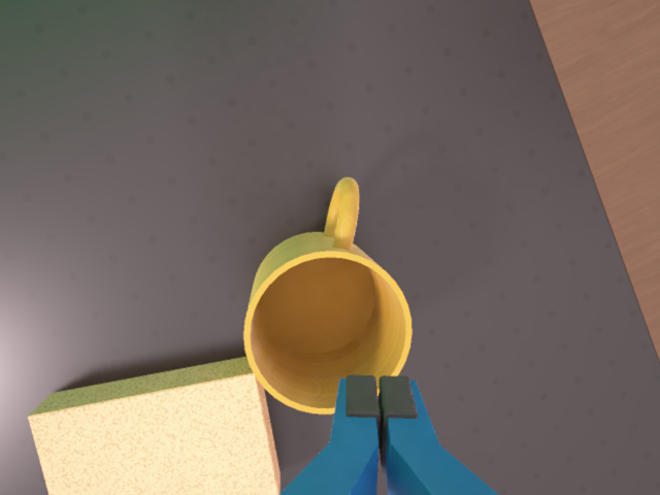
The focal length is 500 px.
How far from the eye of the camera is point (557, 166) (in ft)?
1.094

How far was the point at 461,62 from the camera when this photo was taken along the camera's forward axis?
317 millimetres

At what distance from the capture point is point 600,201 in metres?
0.340

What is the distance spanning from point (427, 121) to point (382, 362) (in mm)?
156

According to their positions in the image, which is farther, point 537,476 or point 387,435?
point 537,476

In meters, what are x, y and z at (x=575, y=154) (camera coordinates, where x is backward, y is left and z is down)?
(-0.333, -0.165, -0.063)

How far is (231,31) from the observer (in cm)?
30.0

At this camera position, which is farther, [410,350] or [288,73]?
[410,350]

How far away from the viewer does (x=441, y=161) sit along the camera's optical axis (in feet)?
1.065

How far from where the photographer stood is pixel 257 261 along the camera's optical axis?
0.321m

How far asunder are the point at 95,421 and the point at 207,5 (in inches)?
10.06

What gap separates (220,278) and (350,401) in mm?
209

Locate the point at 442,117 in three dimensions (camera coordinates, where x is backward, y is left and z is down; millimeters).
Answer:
(-321, -73, -84)

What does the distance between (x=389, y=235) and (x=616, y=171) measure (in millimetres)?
855

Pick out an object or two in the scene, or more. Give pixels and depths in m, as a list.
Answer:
- mug (324, 314): 0.327 m
- box (160, 435): 0.297 m

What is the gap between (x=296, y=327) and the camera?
1.070ft

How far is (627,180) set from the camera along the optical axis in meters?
0.990
